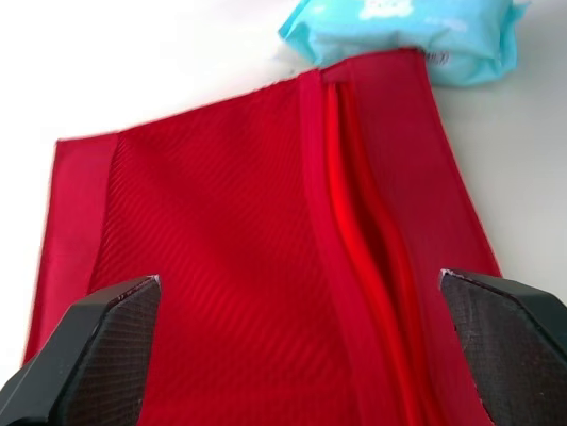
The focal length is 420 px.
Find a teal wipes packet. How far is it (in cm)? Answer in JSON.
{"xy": [464, 28], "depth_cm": 17.1}
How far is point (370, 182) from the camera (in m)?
0.163
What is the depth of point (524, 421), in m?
0.071
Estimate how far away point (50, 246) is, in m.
0.199
